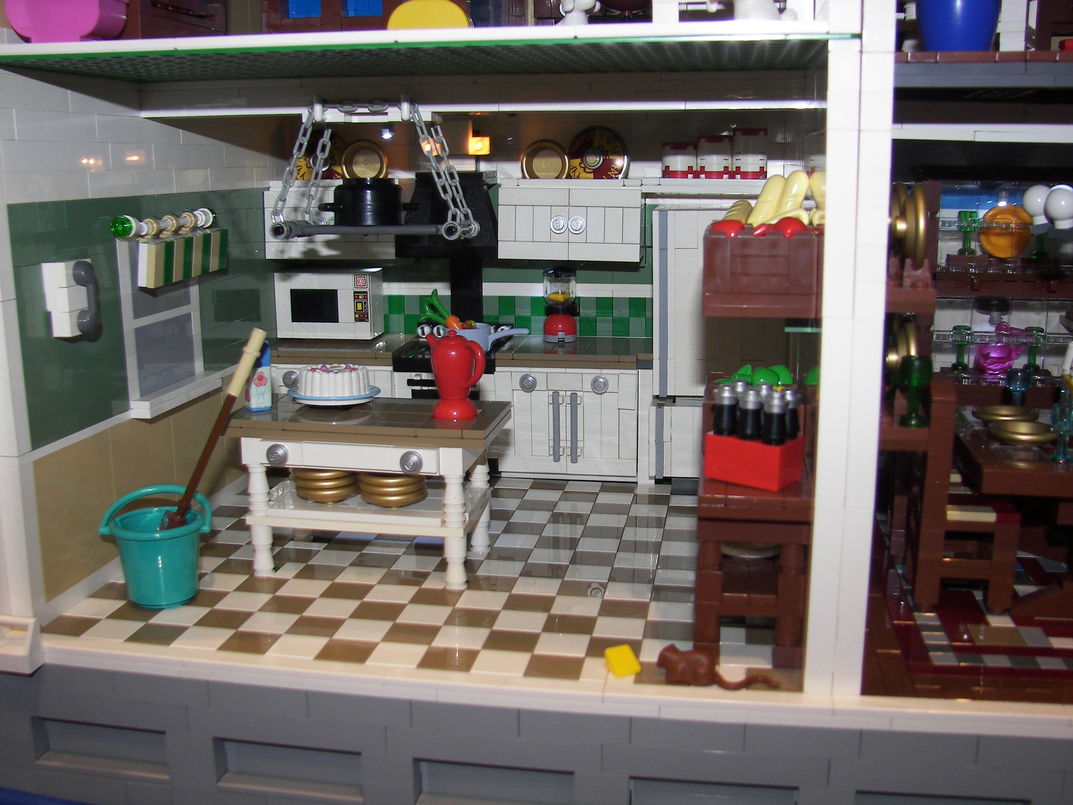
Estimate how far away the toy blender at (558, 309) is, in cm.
53.0
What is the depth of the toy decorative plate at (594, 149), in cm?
52.6
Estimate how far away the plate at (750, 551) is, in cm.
34.1
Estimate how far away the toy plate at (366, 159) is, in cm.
55.6
